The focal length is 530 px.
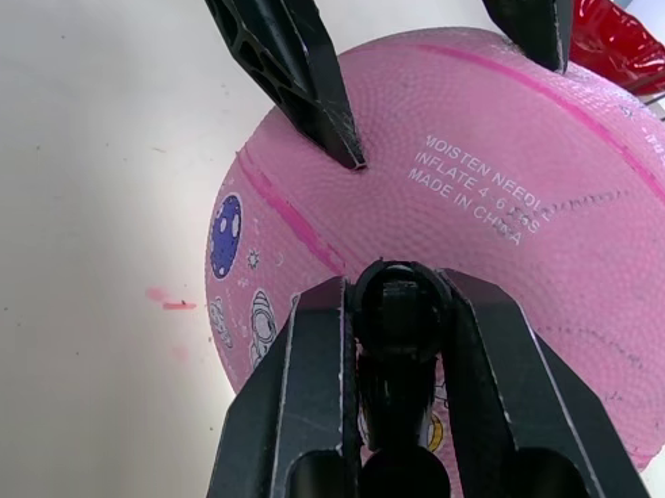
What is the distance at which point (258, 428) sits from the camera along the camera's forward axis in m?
0.06

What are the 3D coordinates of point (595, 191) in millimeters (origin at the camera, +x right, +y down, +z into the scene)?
(55, -12, 111)

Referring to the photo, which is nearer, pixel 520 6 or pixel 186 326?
pixel 520 6

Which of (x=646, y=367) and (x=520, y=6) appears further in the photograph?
(x=520, y=6)

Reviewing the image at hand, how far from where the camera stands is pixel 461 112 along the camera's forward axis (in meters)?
0.12

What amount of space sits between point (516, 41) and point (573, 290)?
0.08 meters

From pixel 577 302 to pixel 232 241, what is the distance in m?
0.09

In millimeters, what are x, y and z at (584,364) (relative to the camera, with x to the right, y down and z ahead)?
(50, 23, 103)

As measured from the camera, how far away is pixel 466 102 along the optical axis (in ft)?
0.41

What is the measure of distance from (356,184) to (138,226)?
17.6 centimetres

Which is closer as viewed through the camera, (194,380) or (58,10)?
(194,380)

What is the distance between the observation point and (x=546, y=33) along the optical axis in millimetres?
140

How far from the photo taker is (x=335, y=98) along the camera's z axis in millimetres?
127

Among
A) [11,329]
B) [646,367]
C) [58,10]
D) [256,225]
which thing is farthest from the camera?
[58,10]

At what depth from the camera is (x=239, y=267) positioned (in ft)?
0.46

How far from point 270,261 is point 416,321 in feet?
0.17

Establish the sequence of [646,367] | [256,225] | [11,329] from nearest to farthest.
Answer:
[646,367], [256,225], [11,329]

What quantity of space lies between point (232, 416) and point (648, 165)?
0.349 ft

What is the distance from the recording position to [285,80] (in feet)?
0.43

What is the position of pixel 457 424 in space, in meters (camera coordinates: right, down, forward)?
(0.019, 0.027, 0.082)

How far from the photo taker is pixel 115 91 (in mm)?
315

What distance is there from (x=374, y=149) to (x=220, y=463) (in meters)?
0.09

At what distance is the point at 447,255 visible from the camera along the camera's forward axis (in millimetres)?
106
